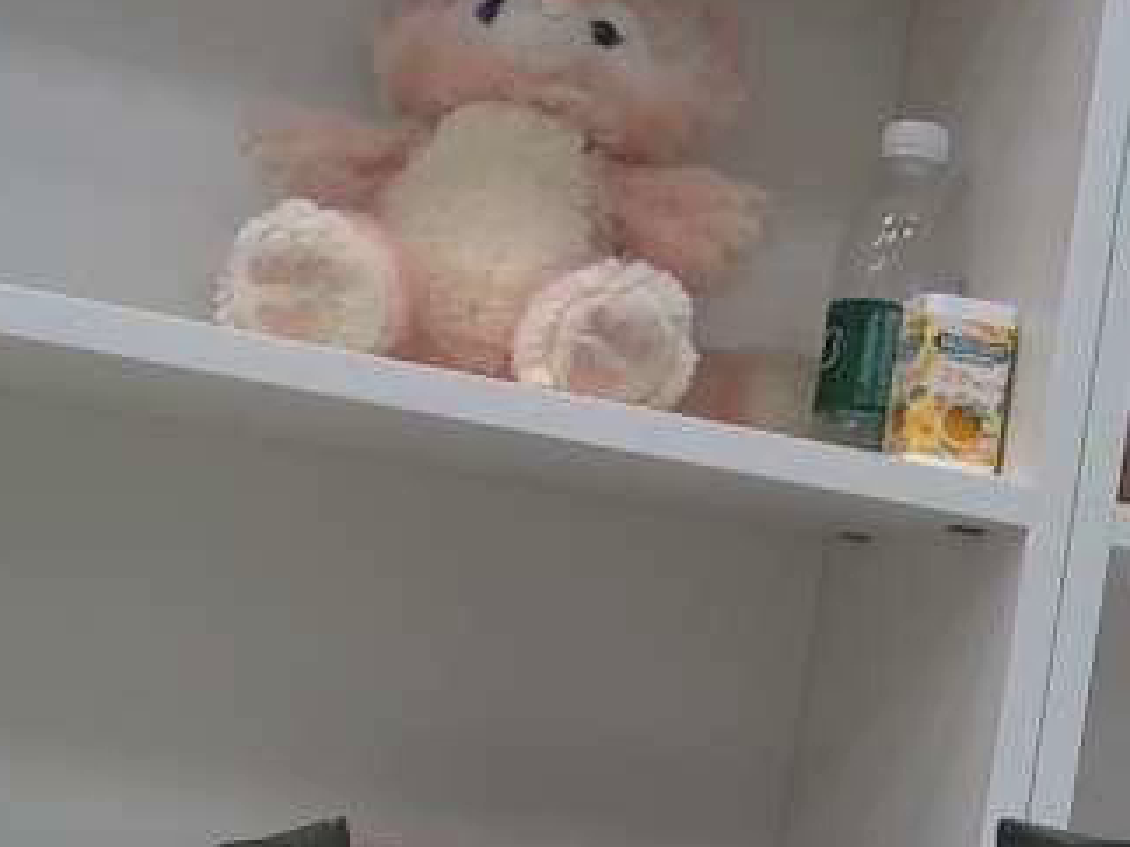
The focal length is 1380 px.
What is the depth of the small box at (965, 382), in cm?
59.1
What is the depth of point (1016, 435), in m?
0.59
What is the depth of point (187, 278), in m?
0.73
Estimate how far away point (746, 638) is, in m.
0.79
